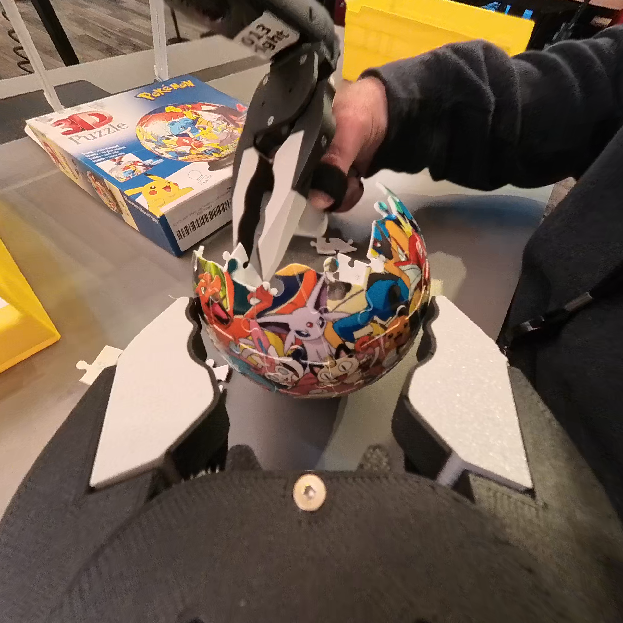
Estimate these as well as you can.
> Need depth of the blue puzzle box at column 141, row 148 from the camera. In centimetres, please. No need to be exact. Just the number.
25
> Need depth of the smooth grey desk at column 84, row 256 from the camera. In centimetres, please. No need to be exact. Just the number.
24
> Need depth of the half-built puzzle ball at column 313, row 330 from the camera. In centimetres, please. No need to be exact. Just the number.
10
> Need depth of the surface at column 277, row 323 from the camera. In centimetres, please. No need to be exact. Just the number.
10
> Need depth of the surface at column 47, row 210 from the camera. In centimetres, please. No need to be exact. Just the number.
26
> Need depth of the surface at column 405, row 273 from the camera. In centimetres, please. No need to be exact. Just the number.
10
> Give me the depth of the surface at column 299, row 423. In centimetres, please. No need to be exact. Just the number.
18
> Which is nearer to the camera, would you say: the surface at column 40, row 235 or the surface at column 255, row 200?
surface at column 255, row 200
